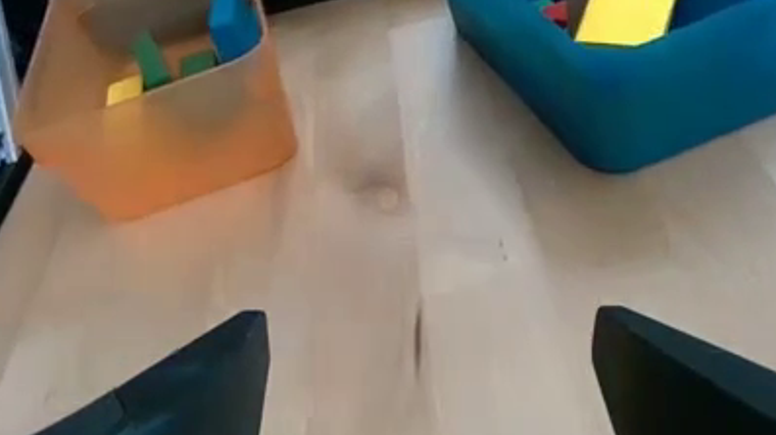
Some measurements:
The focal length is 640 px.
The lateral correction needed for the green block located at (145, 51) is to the left.
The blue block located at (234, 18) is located 0.290 meters from the end effector's fingertips.
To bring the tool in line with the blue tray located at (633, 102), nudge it right.
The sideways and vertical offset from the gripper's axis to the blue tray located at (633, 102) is 0.086 meters to the right and 0.020 meters up.
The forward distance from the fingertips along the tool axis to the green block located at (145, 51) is 0.299 meters.
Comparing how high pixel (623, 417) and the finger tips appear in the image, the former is lower.
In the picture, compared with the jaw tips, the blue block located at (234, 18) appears higher.
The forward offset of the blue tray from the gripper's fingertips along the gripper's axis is 0.135 meters.
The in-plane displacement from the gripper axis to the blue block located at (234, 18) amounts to 0.083 meters to the left and 0.045 meters up.
